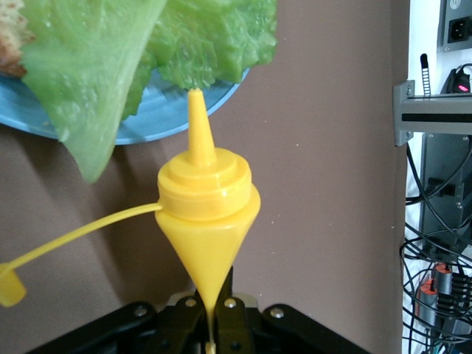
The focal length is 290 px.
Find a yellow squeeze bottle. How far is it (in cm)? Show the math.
Location: (209, 200)
Edges: (158, 201), (246, 231)
Apparent span = √((246 - 158)² + (231 - 201)²) = 93 px
Real span ≈ 3.7 cm
Distance from the camera = focal length · real span / apparent span = 290 · 3.7 / 93 = 11.5 cm
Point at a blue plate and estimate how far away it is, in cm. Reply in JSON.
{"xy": [161, 117], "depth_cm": 16.0}
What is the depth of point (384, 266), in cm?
44.0
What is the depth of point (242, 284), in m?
0.251
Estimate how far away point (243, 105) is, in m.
0.219
